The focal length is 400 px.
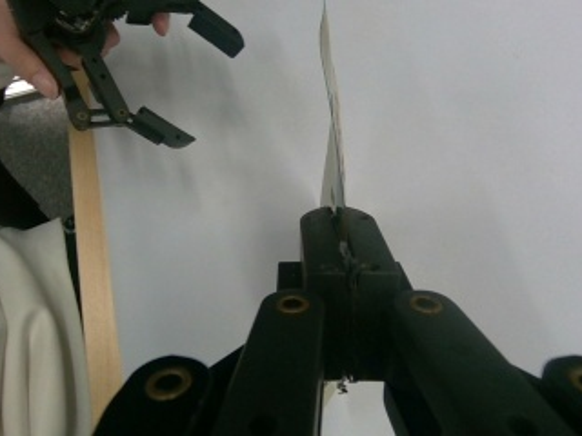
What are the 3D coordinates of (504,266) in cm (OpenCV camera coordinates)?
(15.0, 3.4, 27.2)

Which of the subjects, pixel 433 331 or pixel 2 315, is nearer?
pixel 433 331

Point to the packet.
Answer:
[331, 137]

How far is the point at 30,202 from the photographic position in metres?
0.527

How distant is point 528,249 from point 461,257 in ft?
0.158

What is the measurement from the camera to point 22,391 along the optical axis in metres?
0.312

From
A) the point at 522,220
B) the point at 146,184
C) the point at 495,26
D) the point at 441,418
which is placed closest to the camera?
the point at 441,418

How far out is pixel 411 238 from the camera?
0.283 meters

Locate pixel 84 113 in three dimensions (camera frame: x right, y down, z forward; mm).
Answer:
(-126, -64, 243)

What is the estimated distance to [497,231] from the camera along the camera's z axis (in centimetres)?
28.0

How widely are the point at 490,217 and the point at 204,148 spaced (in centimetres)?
22.5

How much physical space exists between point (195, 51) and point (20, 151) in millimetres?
1055

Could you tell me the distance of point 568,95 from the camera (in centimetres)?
31.2

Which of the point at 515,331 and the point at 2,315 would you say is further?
the point at 2,315

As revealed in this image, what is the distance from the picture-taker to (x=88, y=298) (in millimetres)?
292

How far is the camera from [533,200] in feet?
0.938

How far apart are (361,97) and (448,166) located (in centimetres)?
9.1

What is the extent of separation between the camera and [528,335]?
0.257 metres
